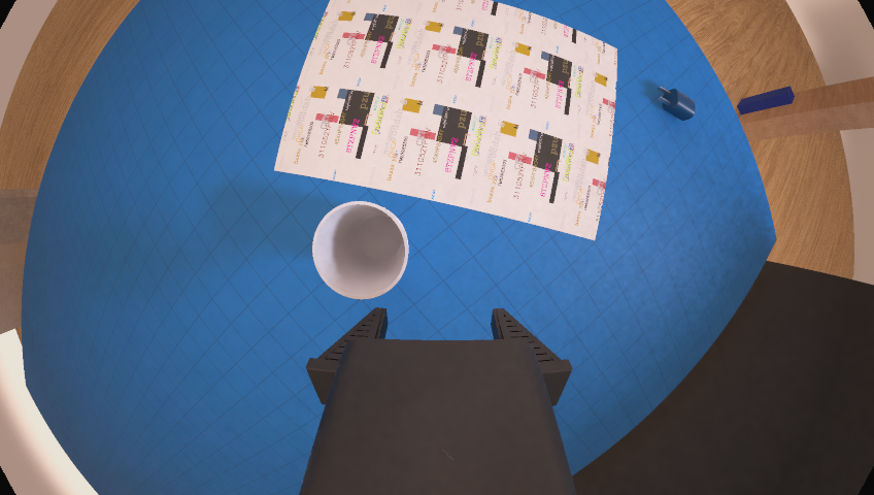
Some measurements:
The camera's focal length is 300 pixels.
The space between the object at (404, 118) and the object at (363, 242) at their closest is 0.019 m.
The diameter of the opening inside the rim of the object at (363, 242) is 0.051 m.
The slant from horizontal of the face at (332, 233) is 86 degrees.
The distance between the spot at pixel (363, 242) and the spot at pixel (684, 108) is 0.350 m.
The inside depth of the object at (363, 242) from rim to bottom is 0.082 m.
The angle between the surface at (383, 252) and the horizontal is 1 degree.
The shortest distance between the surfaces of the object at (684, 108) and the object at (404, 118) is 0.049 m.
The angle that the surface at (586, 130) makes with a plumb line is 90 degrees.
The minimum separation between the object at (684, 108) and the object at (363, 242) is 0.289 m.
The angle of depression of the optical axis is 83 degrees.
